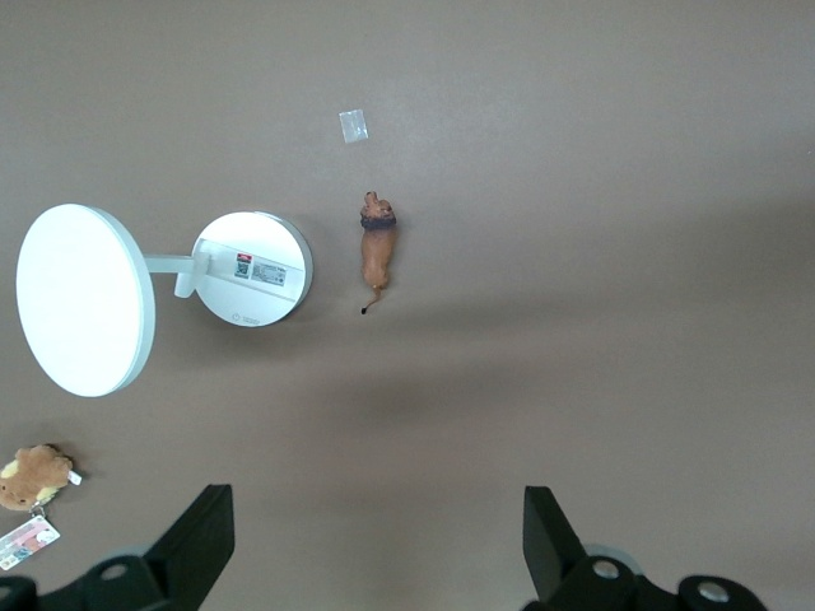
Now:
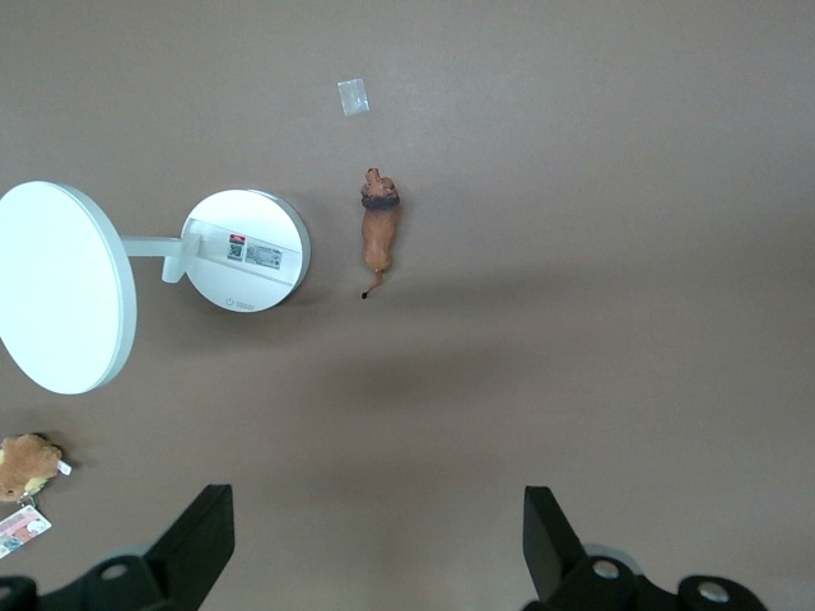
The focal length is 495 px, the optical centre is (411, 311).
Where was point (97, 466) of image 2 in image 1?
[106, 477]
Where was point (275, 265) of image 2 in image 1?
[279, 282]
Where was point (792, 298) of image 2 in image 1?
[771, 312]
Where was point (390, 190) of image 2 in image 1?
[387, 211]
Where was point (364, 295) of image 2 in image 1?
[364, 311]
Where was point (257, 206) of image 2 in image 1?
[263, 227]
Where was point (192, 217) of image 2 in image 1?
[203, 237]
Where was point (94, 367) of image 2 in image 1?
[115, 371]
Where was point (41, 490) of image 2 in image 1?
[51, 500]
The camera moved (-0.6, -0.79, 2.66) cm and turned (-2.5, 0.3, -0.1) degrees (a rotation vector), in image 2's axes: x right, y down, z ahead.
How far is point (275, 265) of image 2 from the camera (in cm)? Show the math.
Same point in image 1: (279, 282)
Lens distortion: small
With the camera's turn undone = (279, 282) rotated by (2.5, -0.3, 0.1) degrees = (276, 260)
Parallax in y = 260 - 265 = -5 px, too small to triangulate
Estimated depth ≈ 47.7 cm
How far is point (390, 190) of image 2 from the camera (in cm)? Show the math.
Same point in image 1: (387, 211)
Lens distortion: small
With the camera's turn undone = (387, 211) rotated by (2.5, -0.3, 0.1) degrees = (384, 188)
Parallax in x = 384 - 390 = -6 px, too small to triangulate
Estimated depth ≈ 42.5 cm
